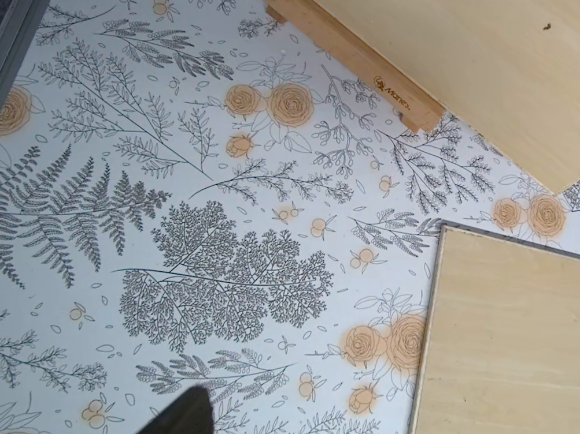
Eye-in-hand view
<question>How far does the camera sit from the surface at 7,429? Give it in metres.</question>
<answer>~0.339 metres</answer>
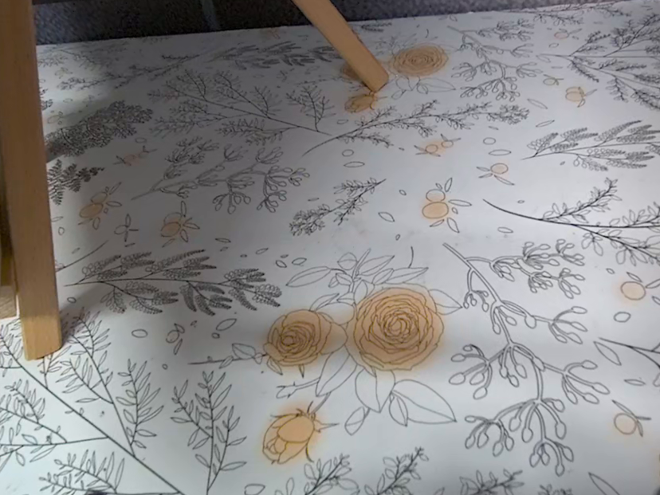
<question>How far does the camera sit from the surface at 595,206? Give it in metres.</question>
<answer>~0.239 metres</answer>
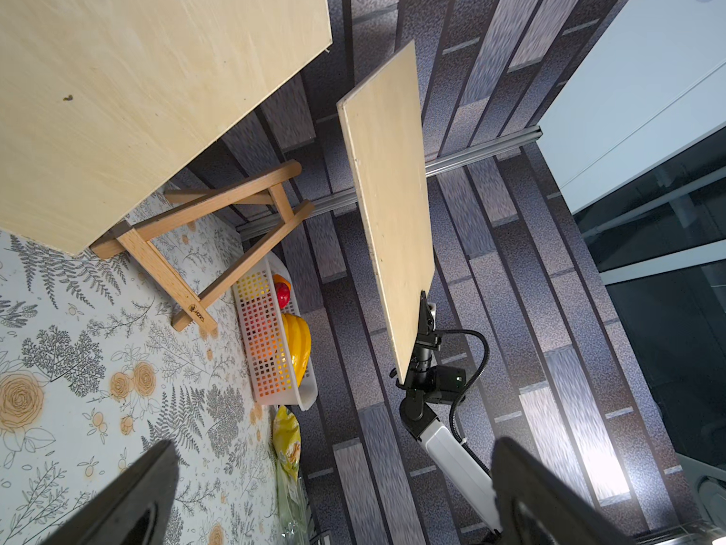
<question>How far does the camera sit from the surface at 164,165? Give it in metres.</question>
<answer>~0.257 metres</answer>
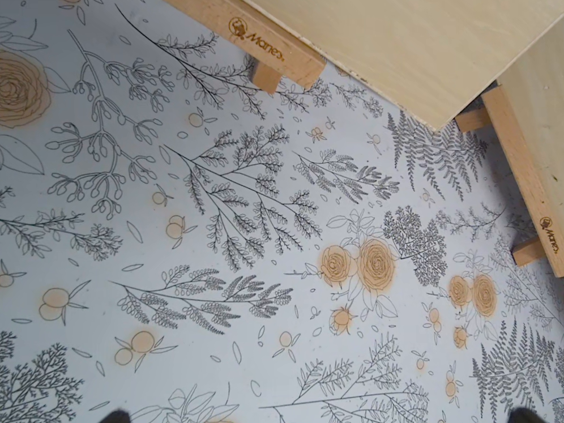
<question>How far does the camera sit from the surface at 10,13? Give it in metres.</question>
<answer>~0.215 metres</answer>
